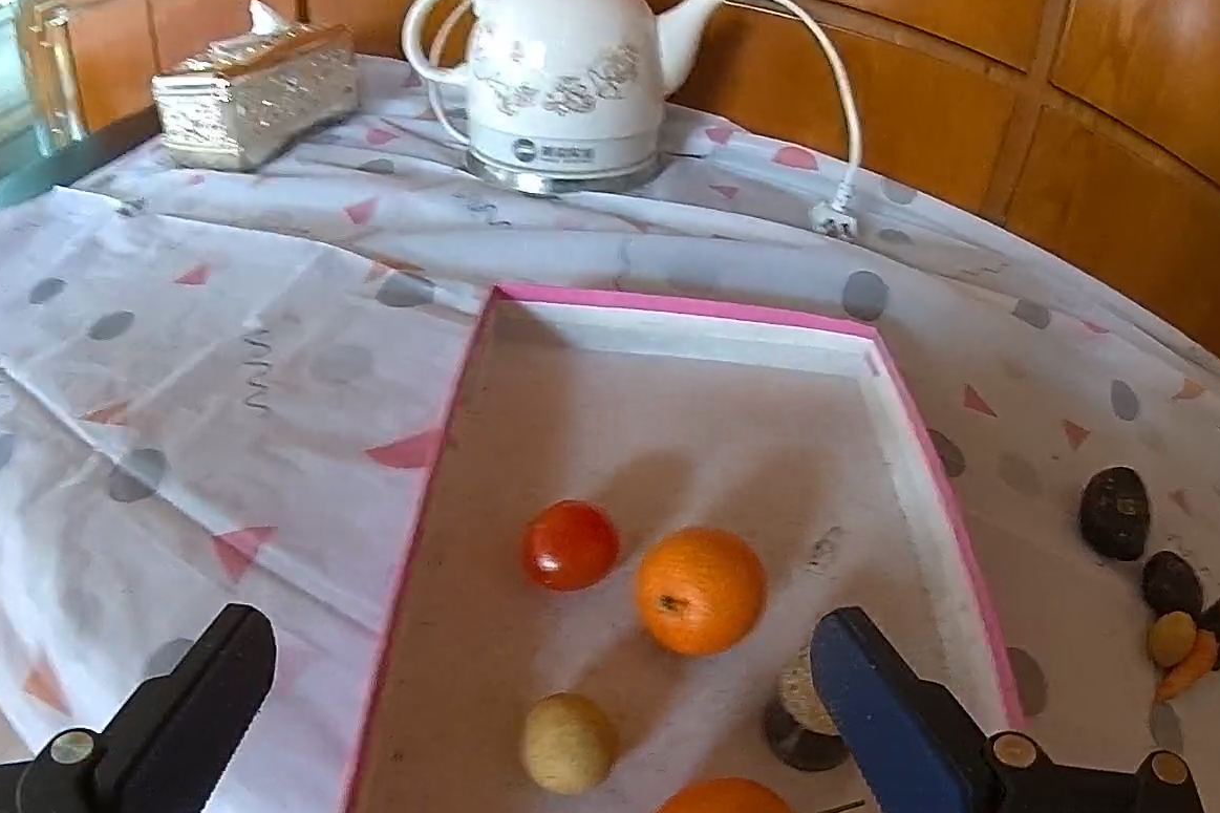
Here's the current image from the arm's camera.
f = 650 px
Query: Which would take less wrapping paper to cover completely, the gold tissue box @ (254, 93) or the red tomato @ (571, 544)?
Result: the red tomato
Query: In a left-right mirrored copy of this photo, which side shows the gold tissue box @ (254, 93), left or right?
Result: right
Query: If the screen darkens row by row starting at the bottom, which of the red tomato @ (571, 544) or the white electric kettle goes dark first?
Result: the red tomato
